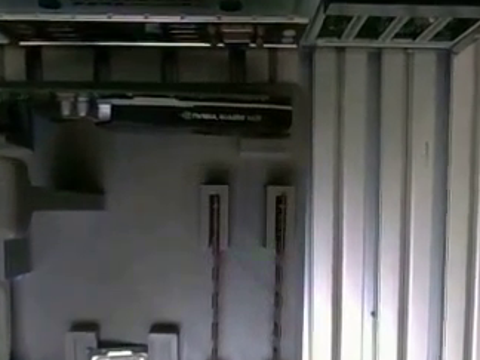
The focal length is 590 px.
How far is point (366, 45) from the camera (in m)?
0.327
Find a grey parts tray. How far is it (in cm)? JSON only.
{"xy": [117, 304], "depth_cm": 34.4}
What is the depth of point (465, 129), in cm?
34.0
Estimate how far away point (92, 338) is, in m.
0.337
